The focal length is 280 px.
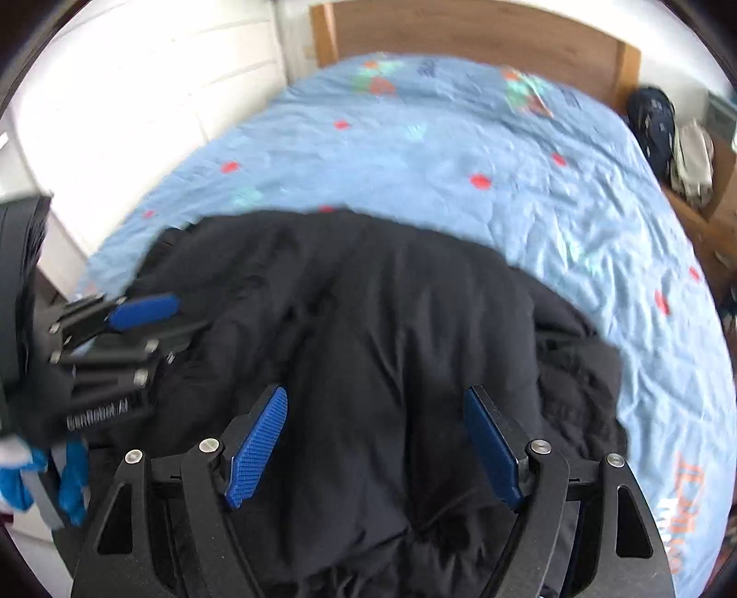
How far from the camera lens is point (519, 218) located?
0.38m

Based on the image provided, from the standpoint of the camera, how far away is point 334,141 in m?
0.57

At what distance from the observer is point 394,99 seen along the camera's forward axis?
2.487 feet

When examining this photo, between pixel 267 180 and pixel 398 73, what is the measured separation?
0.78 m

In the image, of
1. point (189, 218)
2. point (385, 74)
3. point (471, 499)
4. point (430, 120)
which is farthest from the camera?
point (385, 74)

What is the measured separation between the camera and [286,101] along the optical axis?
2.846ft

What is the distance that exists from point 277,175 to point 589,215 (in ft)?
1.95

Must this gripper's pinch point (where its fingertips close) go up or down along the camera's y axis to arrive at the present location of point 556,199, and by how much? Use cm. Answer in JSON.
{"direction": "up", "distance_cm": 24.1}

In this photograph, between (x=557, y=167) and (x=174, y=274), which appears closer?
(x=174, y=274)

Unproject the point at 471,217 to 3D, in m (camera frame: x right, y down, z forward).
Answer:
(0.142, -0.141, 0.383)

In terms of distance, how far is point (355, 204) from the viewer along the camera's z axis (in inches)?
16.34

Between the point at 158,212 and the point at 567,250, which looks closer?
the point at 567,250

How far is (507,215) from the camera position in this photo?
382mm

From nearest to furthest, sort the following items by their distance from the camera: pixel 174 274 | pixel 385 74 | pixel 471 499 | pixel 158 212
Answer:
pixel 471 499, pixel 174 274, pixel 158 212, pixel 385 74

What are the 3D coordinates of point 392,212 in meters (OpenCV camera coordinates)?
(0.025, -0.148, 0.398)

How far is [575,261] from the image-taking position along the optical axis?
321mm

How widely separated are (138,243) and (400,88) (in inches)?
36.64

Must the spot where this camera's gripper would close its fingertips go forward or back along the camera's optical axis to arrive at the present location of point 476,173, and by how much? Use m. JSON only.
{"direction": "forward", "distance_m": 0.327}

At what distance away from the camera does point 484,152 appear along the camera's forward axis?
1.659 feet

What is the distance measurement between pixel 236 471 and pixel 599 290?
1.356ft

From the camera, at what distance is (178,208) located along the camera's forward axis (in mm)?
488

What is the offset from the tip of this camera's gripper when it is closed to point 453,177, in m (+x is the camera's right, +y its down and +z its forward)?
(0.138, -0.279, 0.321)

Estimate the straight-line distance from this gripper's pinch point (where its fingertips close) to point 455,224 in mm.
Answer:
316

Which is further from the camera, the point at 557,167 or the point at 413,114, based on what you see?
the point at 413,114

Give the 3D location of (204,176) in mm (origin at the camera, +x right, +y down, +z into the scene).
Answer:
(-433, -347, 561)

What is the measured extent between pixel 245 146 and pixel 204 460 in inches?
33.26

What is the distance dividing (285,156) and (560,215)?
57.3 cm
